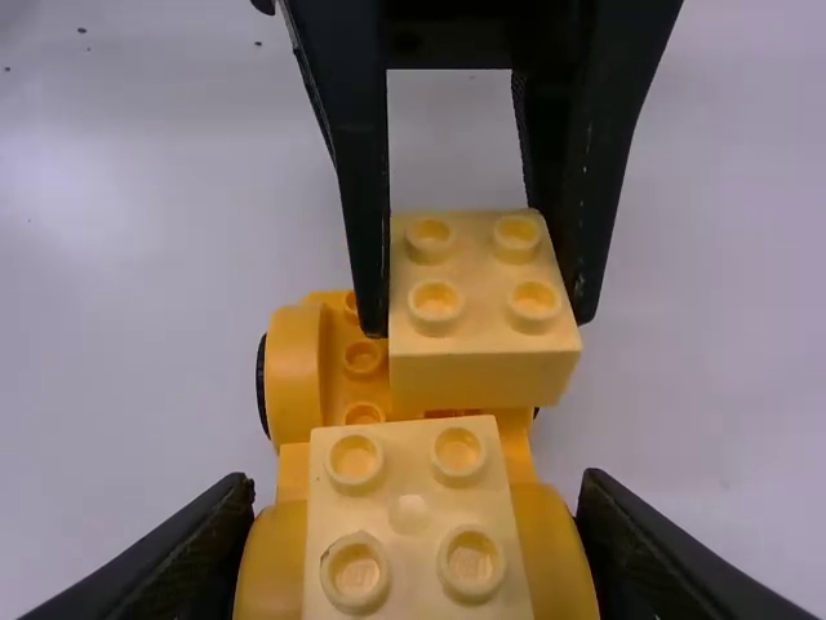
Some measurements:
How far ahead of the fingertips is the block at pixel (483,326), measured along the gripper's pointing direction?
0.3in
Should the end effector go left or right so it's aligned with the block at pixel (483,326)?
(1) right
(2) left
1
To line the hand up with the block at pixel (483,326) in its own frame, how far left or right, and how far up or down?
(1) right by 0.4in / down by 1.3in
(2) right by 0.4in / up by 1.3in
2
